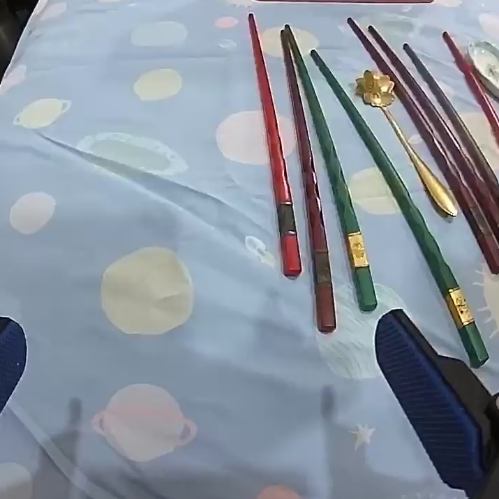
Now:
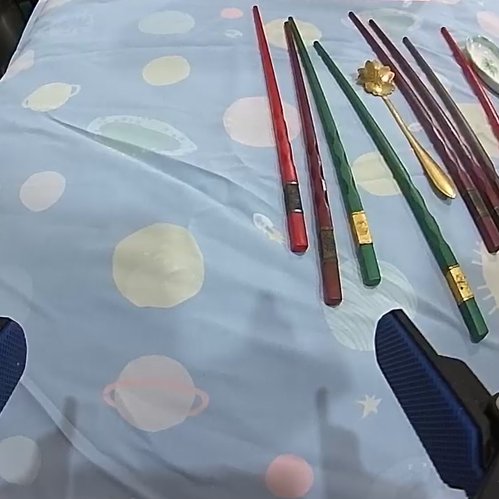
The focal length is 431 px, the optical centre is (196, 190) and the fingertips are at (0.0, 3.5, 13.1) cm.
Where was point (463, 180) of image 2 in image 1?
[465, 196]
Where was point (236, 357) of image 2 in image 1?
[226, 386]
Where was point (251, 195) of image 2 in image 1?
[243, 216]
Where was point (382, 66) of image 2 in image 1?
[381, 75]
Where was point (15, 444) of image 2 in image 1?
[7, 471]
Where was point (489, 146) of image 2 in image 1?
[492, 157]
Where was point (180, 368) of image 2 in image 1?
[169, 397]
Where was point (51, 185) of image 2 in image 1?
[40, 206]
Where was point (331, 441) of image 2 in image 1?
[323, 470]
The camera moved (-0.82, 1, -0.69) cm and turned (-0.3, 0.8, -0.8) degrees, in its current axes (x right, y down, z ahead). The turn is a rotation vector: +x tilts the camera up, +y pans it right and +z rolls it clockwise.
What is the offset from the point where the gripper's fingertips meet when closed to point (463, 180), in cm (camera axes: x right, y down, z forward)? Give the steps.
In image 1: (465, 196)
Lens distortion: too large to triangulate
Estimated depth ≈ 21.5 cm
Right of the camera ≈ 15.4 cm
Down from the camera ≈ -0.6 cm
Offset = (right, down, depth) - fingertips = (15.4, -0.6, 21.5) - (0.0, 3.5, 13.1) = (15.4, -4.1, 8.4) cm
If I closed now, would that point be between the fingertips? no
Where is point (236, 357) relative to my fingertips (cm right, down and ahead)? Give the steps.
In image 1: (226, 386)
Lens distortion: too large to triangulate
Estimated depth ≈ 17.6 cm
Right of the camera ≈ 1.7 cm
Down from the camera ≈ 7.2 cm
Offset = (right, down, depth) - fingertips = (1.7, 7.2, 17.6) - (0.0, 3.5, 13.1) = (1.7, 3.7, 4.5) cm
If I closed now, would that point be between the fingertips? no
